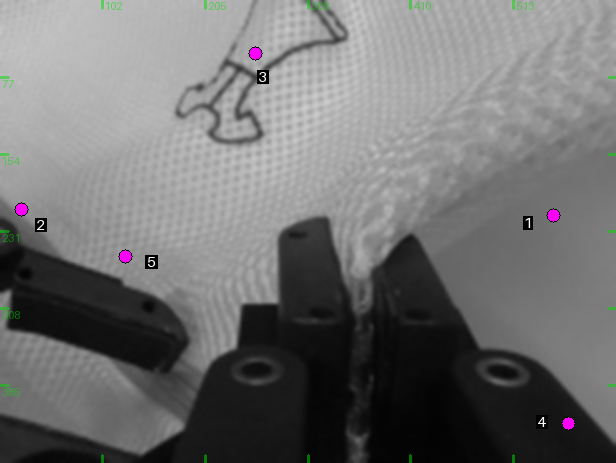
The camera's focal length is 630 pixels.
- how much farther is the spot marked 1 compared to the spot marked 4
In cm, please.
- Approx. 15.6 cm.
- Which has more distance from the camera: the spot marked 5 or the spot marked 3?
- The spot marked 3.
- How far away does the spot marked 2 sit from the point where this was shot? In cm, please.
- Approx. 25.8 cm.
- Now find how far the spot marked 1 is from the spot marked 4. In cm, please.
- Approx. 16.8 cm.
